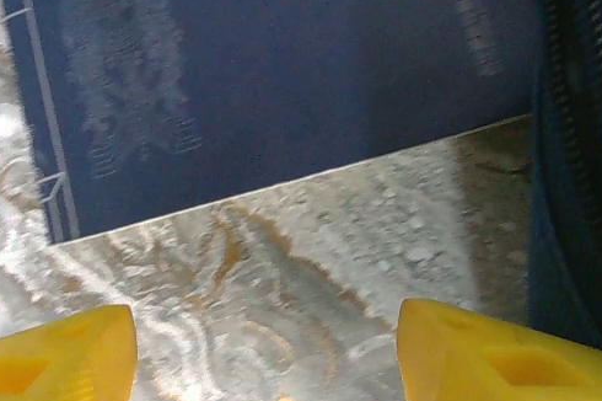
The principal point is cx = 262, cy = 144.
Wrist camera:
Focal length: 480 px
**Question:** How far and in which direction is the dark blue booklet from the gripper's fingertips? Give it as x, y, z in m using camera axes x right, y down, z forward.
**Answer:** -0.007, -0.066, 0.025

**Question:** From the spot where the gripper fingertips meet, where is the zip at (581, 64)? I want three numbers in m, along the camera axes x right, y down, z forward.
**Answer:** 0.056, -0.050, -0.008

